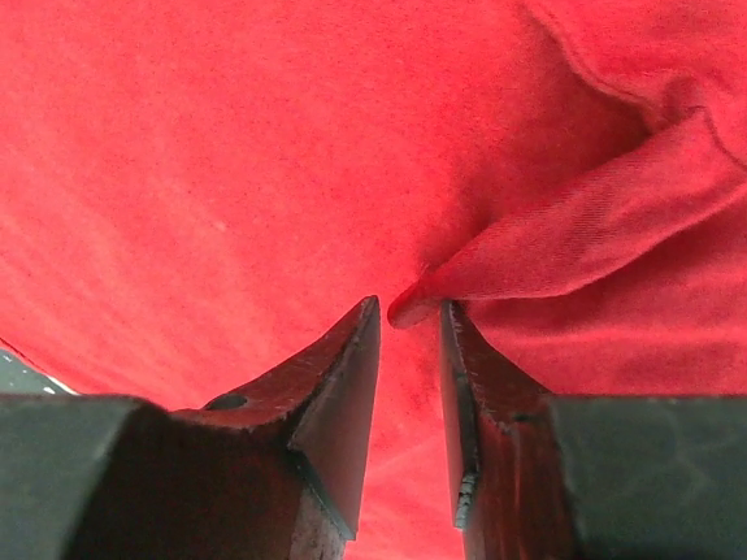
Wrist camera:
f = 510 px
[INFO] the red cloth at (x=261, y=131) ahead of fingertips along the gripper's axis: 4 cm
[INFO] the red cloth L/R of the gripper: left
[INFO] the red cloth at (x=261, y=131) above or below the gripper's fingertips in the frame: above
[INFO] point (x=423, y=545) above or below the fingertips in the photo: below
